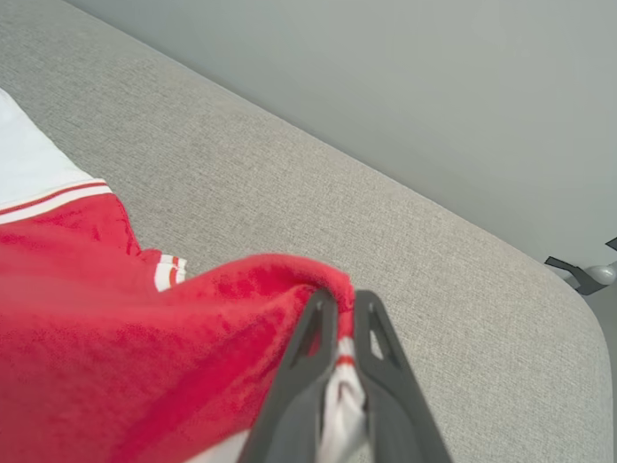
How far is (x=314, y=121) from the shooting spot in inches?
24.80

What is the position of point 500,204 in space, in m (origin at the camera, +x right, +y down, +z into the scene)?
(0.269, -0.037, 0.600)

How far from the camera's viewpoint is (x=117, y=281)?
0.742ft

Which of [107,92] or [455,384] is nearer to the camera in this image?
[455,384]

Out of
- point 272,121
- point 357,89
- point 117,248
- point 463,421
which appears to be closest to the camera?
point 117,248

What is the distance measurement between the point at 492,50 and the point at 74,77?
392 mm

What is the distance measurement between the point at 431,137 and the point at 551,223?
8.29 inches

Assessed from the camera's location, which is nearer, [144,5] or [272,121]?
[272,121]

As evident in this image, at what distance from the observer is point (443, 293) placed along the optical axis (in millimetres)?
341

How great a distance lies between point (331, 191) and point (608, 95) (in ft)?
1.043

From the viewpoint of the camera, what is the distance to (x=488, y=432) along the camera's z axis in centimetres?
29.3

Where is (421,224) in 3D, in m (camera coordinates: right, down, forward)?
(0.100, -0.005, 0.380)

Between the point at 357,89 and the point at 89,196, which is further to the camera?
the point at 357,89

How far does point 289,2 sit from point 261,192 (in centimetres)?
29.6

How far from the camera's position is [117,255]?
248 mm

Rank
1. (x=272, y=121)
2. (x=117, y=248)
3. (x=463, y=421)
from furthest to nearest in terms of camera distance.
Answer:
1. (x=272, y=121)
2. (x=463, y=421)
3. (x=117, y=248)

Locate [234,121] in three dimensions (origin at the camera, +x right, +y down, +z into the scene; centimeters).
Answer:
(-6.0, -9.0, 36.8)

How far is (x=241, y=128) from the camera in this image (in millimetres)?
366

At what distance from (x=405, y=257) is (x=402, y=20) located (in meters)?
0.278

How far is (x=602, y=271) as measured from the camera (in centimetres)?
60.2

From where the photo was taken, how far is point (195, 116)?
35.4cm

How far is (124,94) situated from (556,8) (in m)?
0.389

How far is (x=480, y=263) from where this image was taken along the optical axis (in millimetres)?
378
